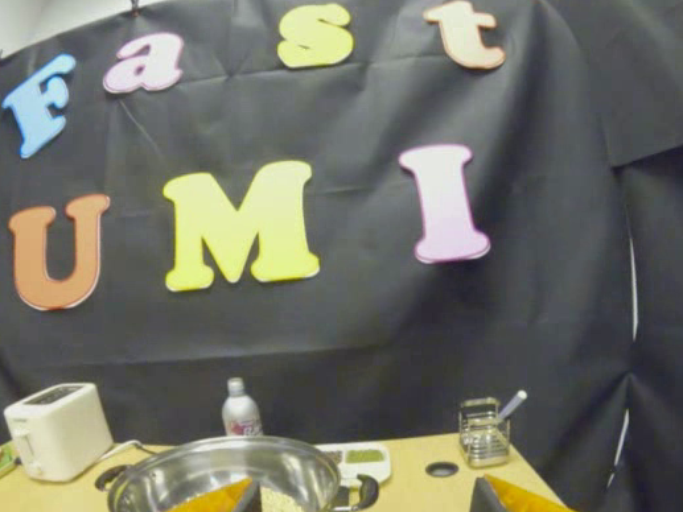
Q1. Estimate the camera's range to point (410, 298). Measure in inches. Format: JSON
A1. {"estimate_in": 35.1}

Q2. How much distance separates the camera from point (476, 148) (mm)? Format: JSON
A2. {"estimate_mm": 910}

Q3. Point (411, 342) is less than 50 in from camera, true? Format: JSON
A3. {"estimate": true}

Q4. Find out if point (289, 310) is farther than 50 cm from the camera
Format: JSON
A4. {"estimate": true}

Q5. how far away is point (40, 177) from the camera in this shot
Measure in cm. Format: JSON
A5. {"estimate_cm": 90.9}

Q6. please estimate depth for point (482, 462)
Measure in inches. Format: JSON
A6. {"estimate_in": 22.2}

